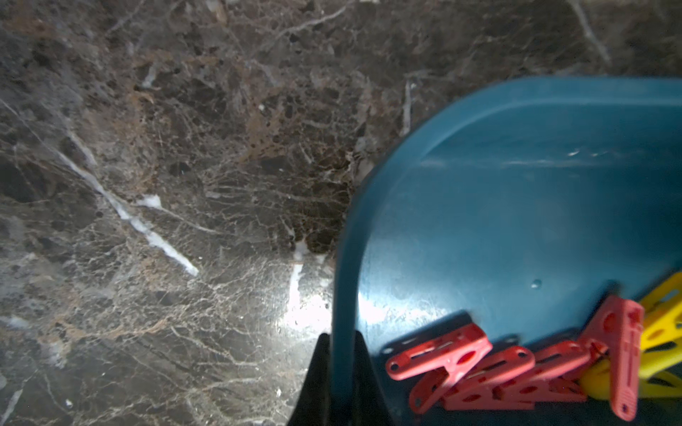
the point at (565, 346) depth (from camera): 140 millimetres.
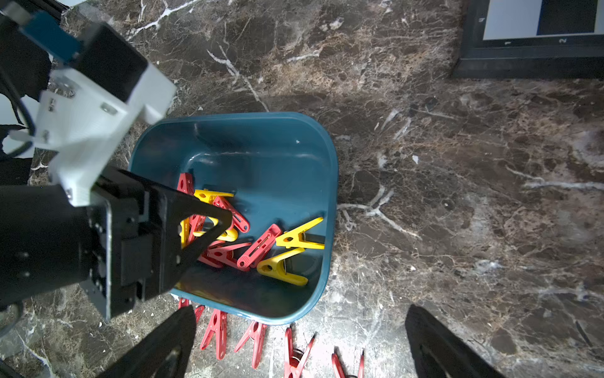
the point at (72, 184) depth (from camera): 111 millimetres.
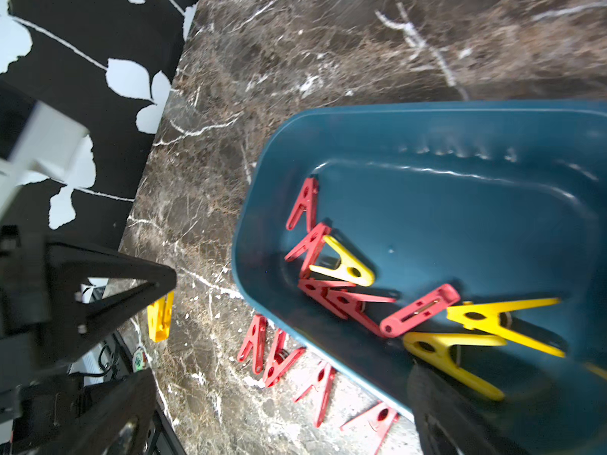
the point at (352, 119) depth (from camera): 212 millimetres.
